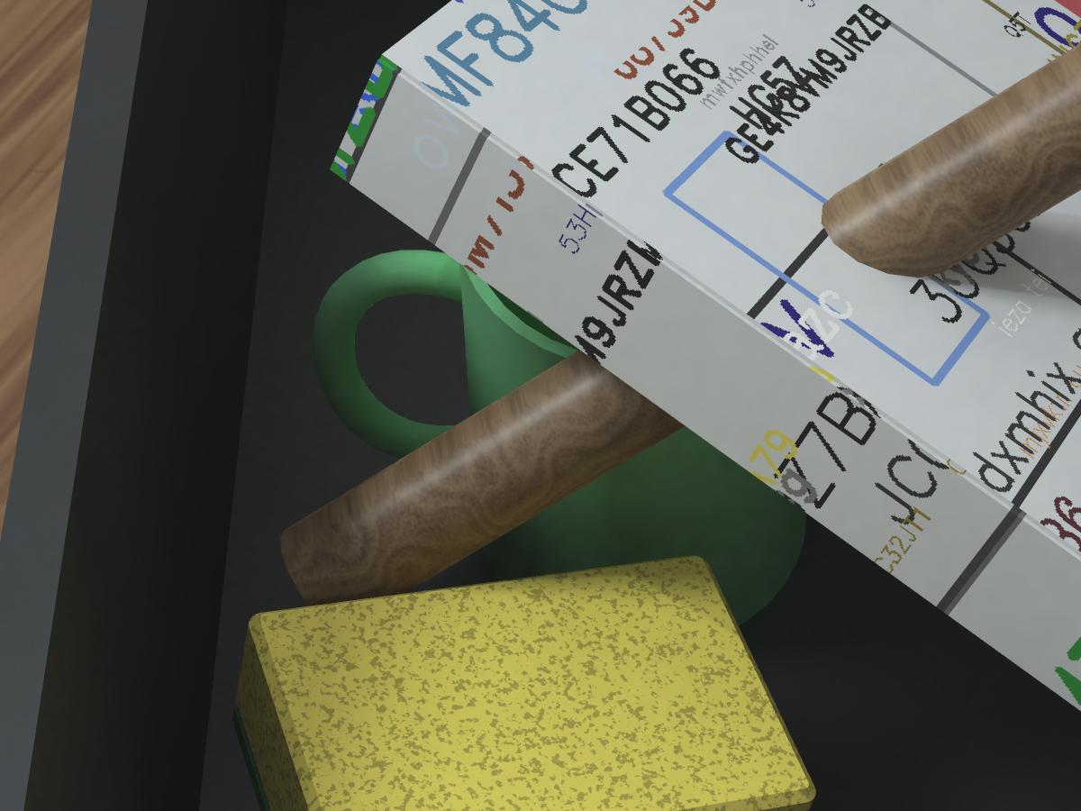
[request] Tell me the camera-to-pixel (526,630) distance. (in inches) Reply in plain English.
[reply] I'd estimate 22.3in.
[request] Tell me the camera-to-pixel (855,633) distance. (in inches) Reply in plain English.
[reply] I'd estimate 26.2in.
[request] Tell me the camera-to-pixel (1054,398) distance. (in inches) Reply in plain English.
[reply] I'd estimate 20.9in.
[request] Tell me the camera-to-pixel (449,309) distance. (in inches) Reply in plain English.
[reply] I'd estimate 28.7in.
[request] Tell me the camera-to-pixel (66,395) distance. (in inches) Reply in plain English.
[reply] I'd estimate 19.8in.
